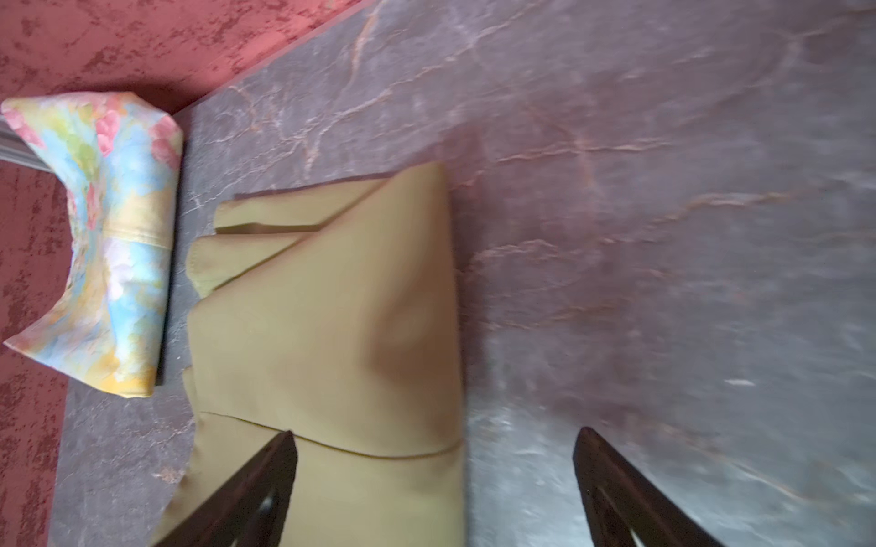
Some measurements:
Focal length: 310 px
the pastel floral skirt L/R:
left
